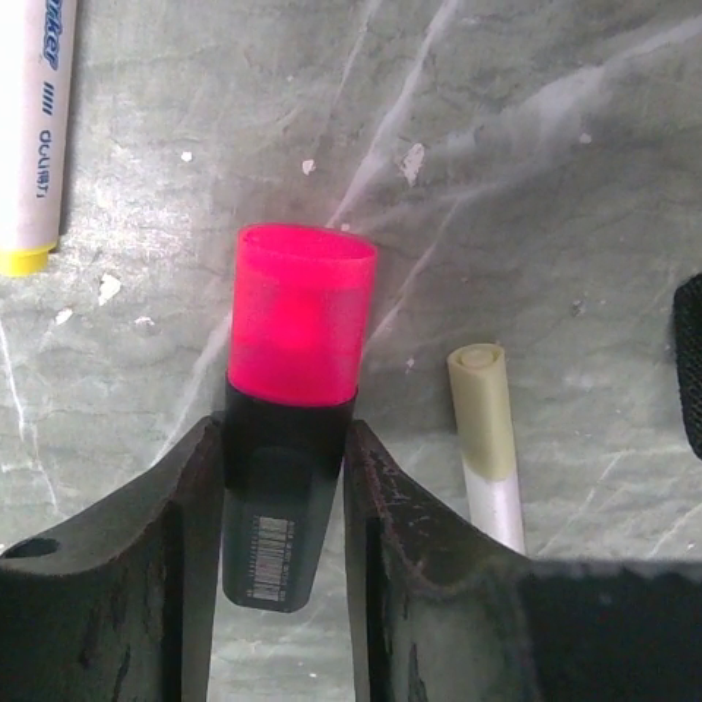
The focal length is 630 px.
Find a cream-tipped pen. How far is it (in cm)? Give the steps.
Pixel: (486, 439)
Edge pixels: (461, 452), (513, 447)
Apparent size = sqrt((513 - 461)^2 + (452 - 447)^2) = 52 px
True size ≈ 1.2 cm
Distance from the camera = focal length * true size / apparent size = 630 * 1.2 / 52 = 14.5 cm
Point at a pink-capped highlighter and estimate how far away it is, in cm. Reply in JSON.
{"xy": [302, 315], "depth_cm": 11.4}
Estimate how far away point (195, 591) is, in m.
0.09
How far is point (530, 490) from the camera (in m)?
0.16
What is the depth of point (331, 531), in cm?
17.1
